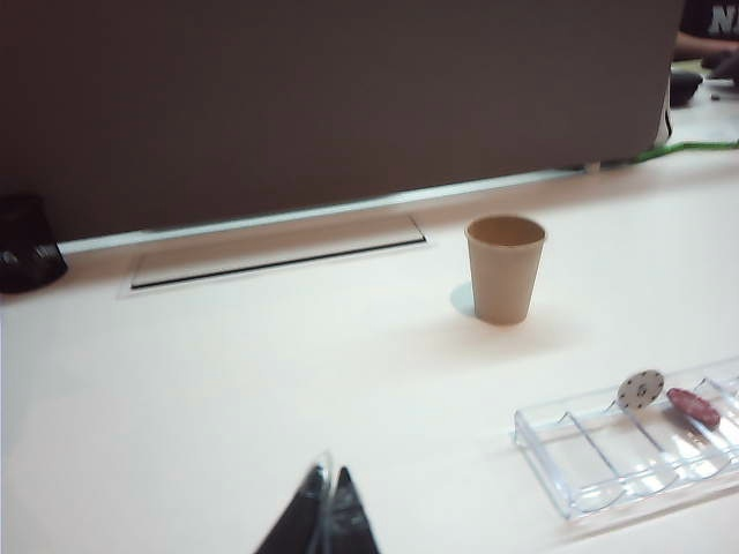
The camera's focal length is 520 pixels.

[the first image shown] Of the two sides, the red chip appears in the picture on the right.
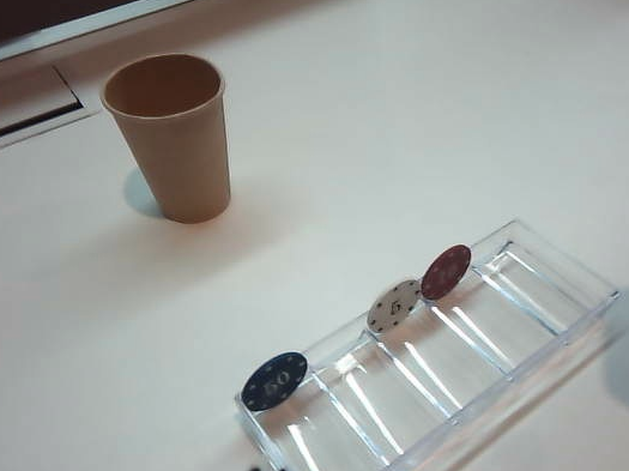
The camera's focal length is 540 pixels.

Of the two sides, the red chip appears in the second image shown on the right.
